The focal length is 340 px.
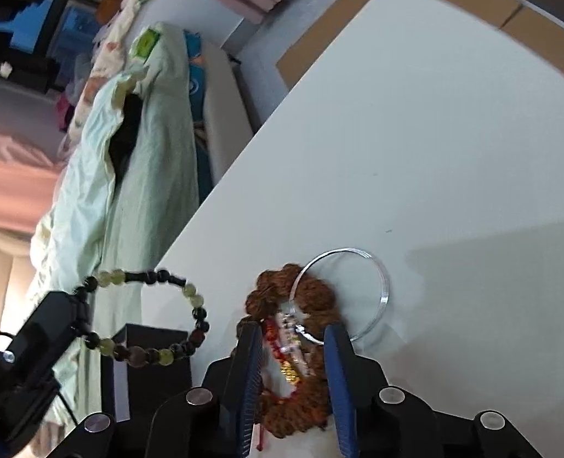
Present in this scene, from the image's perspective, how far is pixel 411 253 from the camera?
143 millimetres

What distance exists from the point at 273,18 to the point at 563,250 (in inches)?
66.39

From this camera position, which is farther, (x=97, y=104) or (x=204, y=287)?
(x=97, y=104)

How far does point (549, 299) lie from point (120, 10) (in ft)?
7.622

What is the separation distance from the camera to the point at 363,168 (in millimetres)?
178

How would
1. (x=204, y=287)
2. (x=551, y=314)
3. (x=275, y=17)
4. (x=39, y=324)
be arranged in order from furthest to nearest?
(x=275, y=17) > (x=204, y=287) > (x=39, y=324) > (x=551, y=314)

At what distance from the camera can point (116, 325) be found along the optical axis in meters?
0.493

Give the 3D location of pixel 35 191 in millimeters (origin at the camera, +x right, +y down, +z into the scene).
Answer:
(-1641, -274, 1804)

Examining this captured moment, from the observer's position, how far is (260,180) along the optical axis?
0.846ft

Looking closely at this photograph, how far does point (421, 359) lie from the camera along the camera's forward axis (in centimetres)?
12.5

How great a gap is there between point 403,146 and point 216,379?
13.7cm

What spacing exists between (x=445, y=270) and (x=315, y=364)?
0.074 m

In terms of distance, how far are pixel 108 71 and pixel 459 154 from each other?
1.837 meters

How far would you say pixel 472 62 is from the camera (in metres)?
0.133

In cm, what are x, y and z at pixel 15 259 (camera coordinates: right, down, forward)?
(-202.5, 20.1, 196.4)

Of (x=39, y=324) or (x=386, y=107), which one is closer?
(x=39, y=324)

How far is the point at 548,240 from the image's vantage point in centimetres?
9.5

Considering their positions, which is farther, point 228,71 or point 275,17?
point 275,17

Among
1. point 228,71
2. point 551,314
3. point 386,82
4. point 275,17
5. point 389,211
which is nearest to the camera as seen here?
point 551,314

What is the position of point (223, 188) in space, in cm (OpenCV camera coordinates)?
(-5.3, -3.7, 30.3)

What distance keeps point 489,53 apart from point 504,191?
0.073 metres

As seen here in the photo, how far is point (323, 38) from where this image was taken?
3.442 ft

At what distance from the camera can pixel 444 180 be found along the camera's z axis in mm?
137
